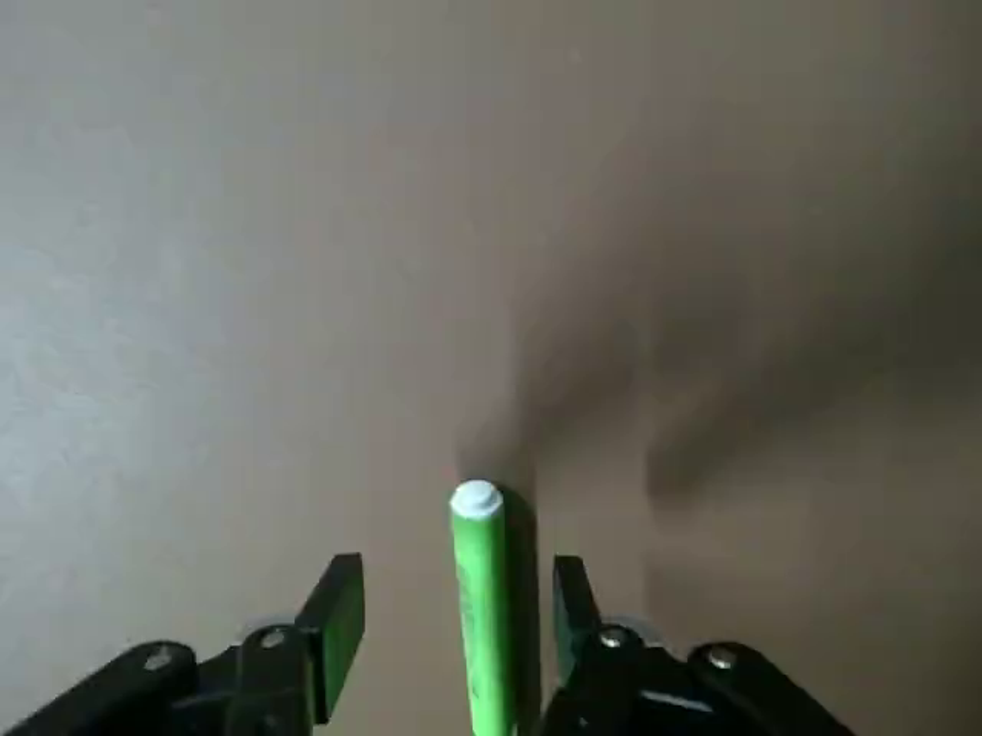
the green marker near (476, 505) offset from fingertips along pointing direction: 15 millimetres
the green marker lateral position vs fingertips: right 4 millimetres
